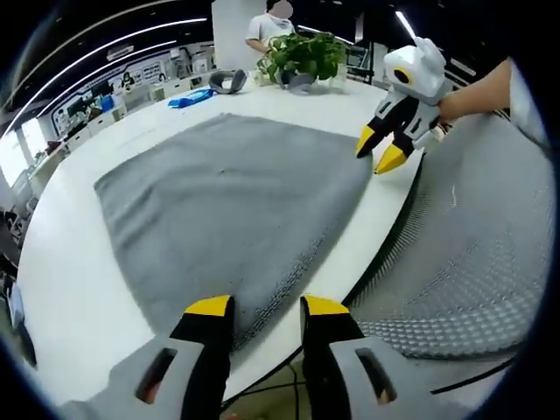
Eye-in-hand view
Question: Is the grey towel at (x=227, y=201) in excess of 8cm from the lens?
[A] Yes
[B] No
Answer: A

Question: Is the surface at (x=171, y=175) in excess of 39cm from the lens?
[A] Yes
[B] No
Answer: B

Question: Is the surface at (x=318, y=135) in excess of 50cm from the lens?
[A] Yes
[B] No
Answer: B

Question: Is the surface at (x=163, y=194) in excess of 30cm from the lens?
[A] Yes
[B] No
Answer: B

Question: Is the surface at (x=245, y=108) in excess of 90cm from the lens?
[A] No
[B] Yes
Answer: A

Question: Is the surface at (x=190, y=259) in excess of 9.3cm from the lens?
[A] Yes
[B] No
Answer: A

